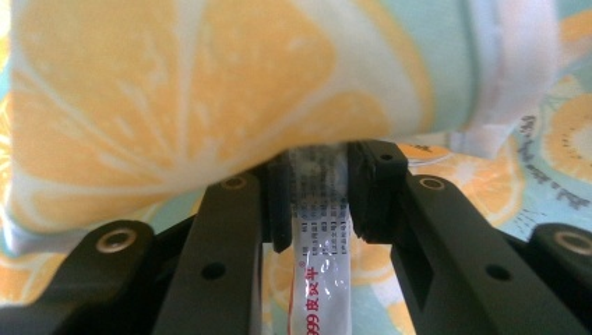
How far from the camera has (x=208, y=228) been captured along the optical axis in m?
0.061

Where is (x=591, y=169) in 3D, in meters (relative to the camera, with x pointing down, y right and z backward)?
(0.001, 0.135, -0.138)

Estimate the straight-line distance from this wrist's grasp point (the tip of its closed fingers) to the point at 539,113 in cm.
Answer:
11.9

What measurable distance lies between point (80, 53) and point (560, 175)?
186mm

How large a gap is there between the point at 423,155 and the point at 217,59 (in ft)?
0.340

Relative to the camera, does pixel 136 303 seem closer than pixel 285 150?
Yes

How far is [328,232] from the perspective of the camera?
93 millimetres

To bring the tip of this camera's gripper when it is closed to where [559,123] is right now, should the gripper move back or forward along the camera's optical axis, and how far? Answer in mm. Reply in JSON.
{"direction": "forward", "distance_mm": 35}

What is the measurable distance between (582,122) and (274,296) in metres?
0.164

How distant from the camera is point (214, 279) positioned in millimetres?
50

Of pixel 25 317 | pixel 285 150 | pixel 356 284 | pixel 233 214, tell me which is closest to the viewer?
pixel 25 317

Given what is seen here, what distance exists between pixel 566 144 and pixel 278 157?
0.472 ft

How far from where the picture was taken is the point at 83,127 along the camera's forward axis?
7.2cm

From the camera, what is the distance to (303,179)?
0.295ft

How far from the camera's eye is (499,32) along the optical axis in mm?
70

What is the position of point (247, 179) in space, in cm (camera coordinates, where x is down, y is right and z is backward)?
(0.3, -1.2, -7.8)

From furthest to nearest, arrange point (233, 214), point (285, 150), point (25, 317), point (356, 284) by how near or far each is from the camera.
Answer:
point (356, 284), point (285, 150), point (233, 214), point (25, 317)

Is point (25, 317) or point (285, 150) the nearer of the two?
point (25, 317)

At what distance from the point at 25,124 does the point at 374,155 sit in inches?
3.41

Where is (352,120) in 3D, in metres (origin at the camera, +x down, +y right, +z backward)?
(-0.013, 0.015, -0.082)

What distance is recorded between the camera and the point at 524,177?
0.455ft

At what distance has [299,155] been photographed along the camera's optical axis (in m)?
0.089

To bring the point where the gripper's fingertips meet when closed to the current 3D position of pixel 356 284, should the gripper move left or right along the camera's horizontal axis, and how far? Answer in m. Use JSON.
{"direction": "right", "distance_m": 0.021}

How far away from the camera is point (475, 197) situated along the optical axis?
0.137m

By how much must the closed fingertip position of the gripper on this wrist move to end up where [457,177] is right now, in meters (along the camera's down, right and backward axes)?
(0.009, 0.069, -0.031)

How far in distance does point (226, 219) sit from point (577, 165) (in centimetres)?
16.3

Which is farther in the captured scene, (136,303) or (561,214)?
(561,214)
